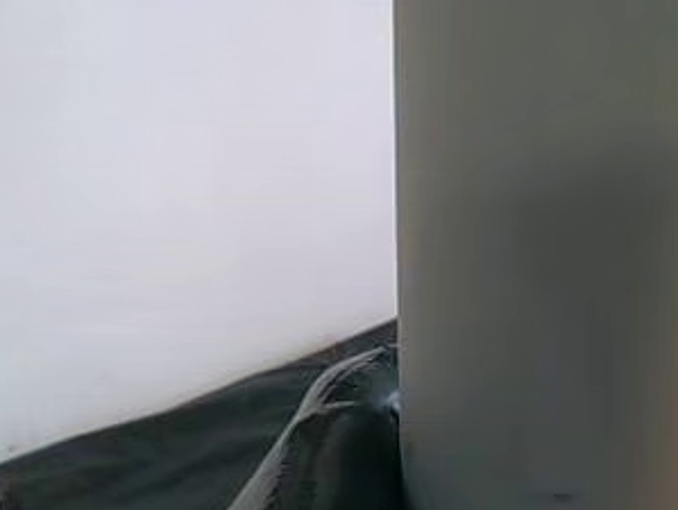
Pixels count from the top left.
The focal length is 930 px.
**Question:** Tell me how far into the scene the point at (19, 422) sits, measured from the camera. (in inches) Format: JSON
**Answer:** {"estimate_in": 25.3}

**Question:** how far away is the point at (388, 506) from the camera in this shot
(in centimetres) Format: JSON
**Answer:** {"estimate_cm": 7.0}

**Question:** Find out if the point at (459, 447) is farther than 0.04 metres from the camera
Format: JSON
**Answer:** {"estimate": true}

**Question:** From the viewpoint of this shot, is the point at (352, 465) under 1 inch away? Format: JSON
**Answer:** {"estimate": false}

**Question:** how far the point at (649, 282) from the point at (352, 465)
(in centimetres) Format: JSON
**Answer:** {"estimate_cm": 2.8}

